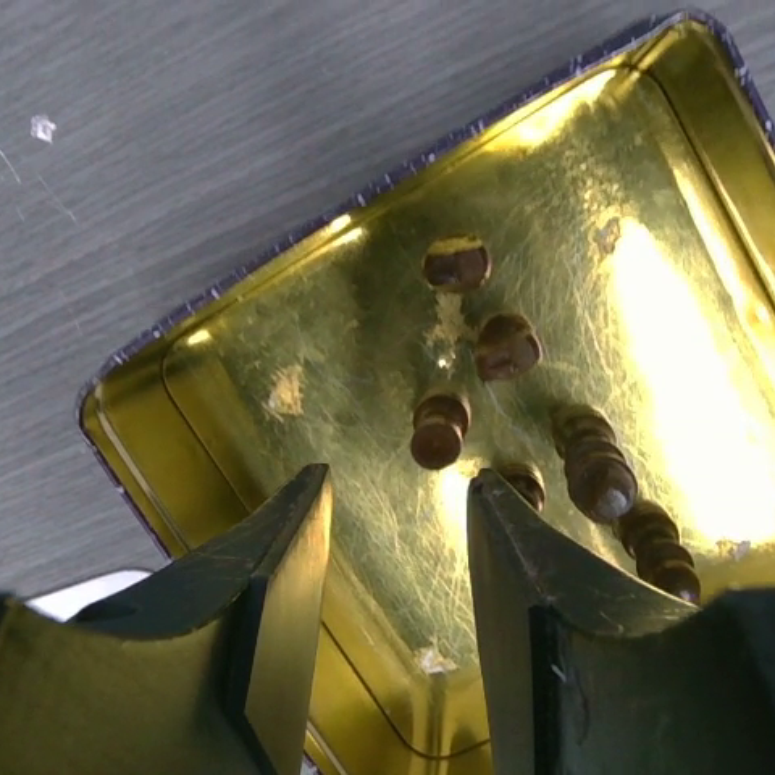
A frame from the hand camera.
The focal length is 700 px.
How far should you strafe to line up with the gold tray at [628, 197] (centimetres)?
=> right by 6.5 centimetres
What is the projected distance from the fingertips to the gold tray along the approach direction (centimetres)?
=> about 8.4 centimetres
